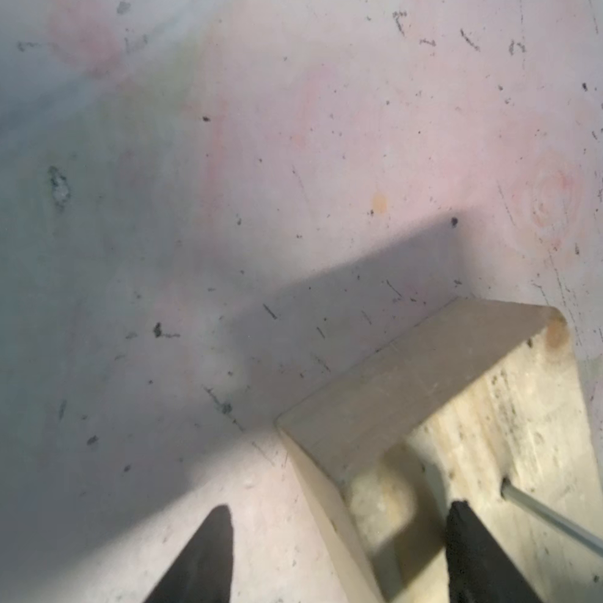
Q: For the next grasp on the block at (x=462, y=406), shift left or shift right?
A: Right.
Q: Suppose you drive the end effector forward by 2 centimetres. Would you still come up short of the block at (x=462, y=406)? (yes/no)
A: no
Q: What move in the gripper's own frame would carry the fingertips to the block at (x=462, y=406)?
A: Right 2.9 centimetres, up 2.1 centimetres, forward 0.9 centimetres.
